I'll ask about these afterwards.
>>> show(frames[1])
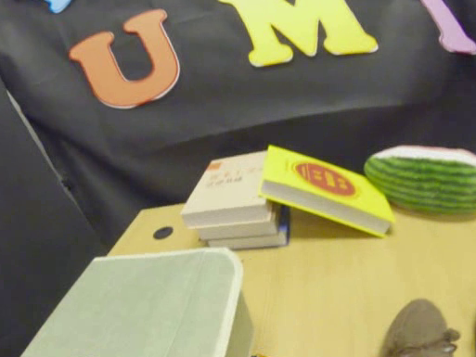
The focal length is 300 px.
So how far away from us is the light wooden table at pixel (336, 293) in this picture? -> 16.9 inches
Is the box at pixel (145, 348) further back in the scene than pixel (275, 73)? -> no
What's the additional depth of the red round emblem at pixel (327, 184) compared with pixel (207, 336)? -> 14.0 inches
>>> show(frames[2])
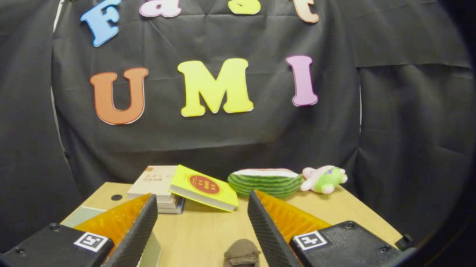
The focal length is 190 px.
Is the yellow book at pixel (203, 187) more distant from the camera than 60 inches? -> no
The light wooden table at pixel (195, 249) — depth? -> 17.4 inches
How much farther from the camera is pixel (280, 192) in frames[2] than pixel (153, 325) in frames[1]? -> 16.7 inches
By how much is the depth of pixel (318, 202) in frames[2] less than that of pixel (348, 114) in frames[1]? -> 4.2 inches
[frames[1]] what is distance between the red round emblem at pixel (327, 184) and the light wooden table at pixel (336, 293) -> 9.2 inches
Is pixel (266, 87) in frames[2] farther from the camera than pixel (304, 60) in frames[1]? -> yes
